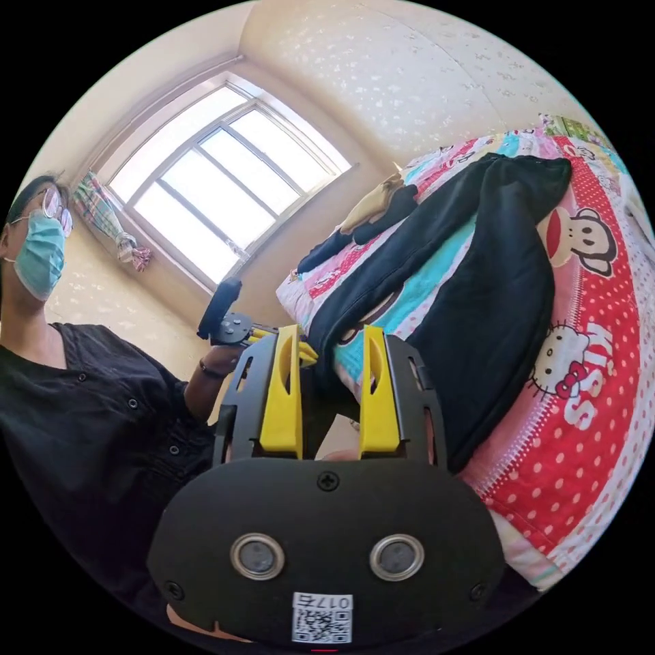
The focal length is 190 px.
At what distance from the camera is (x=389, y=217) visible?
54.7 centimetres

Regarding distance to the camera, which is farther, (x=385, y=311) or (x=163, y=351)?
(x=163, y=351)

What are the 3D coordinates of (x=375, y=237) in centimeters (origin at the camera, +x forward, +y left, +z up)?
(59.5, -16.1, 33.7)

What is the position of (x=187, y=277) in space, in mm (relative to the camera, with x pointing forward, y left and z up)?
(1280, 1169, 478)

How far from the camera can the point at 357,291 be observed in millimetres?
410

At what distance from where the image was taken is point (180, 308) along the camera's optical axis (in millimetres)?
1333

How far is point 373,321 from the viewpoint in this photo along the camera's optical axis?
12.58 inches

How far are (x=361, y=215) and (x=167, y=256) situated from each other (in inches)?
62.56

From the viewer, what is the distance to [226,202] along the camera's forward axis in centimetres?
135.3

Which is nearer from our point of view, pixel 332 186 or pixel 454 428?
pixel 454 428

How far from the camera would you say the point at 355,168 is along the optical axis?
58.86 inches

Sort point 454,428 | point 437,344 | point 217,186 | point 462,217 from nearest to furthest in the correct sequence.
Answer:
point 454,428 < point 437,344 < point 462,217 < point 217,186

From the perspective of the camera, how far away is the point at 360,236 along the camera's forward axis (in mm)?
631

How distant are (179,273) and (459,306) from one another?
1.81 m

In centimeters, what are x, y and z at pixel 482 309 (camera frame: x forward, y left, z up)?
(18.3, -18.3, 3.1)

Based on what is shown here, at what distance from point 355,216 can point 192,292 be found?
4.707 ft

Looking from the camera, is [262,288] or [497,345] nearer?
[497,345]

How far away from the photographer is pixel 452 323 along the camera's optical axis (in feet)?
0.65

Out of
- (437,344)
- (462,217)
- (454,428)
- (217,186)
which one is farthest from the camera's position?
(217,186)

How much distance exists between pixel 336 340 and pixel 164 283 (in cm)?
169.1

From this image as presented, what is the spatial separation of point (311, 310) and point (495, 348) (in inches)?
17.94

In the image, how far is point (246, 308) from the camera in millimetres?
1571

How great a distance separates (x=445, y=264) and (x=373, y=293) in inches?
5.72
